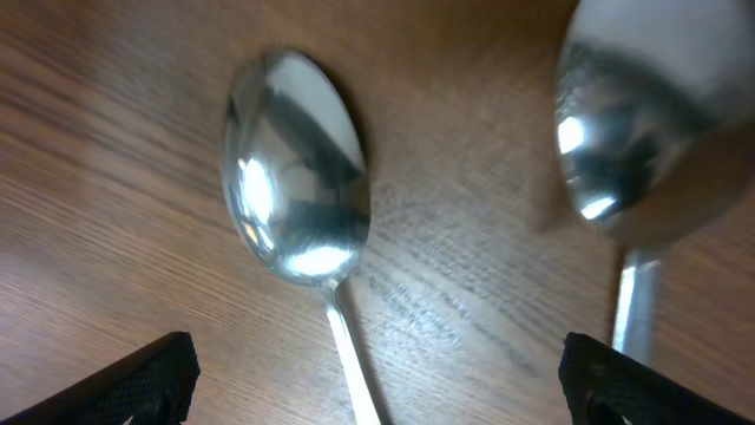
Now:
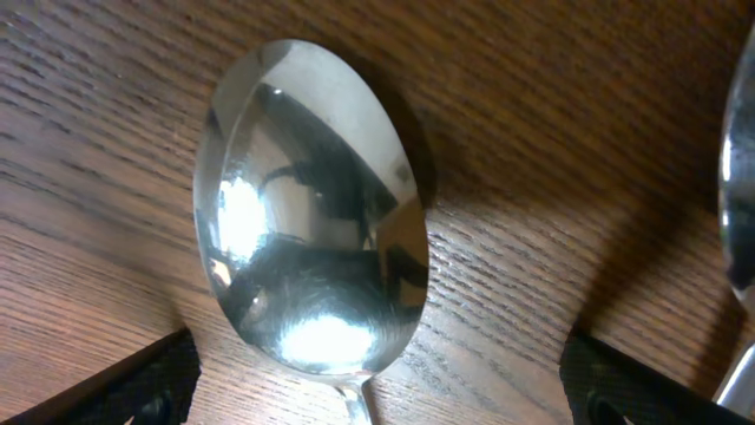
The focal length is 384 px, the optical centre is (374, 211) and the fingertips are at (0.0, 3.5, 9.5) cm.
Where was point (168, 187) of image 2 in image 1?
[207, 153]
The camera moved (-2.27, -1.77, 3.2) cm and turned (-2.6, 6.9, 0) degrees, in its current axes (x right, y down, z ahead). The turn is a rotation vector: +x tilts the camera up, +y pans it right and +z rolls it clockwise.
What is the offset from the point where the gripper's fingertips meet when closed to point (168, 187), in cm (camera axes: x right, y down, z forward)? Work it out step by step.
Same point in image 1: (207, 153)
Lens distortion: small
Without the rotation = (207, 153) rotated by (2.6, -6.9, 0) degrees = (147, 131)
Shift in y = 131 - 187 = -56 px
Pixels from centre = 131 - 211 = -80 px
Depth = (focal length × move down - pixels from centre × move ahead) / shift = (384 × (-1.77) - (-80) × 3.2) / (-56) = (-679.68 - (-256)) / (-56) = -423.68 / (-56) = 7.6 cm
Right of the camera = (x - centre x) × depth / focal length = (168 - 374) × 7.6 / 384 = -4.1 cm
Down from the camera = (y - centre y) × depth / focal length = (187 - 211) × 7.6 / 384 = -0.5 cm
From the fingertips = (right, down, depth) - fingertips = (-4.1, -0.5, 7.6) - (0.0, 3.5, 9.5) = (-4.1, -4.0, -1.9) cm
Between the fingers? no
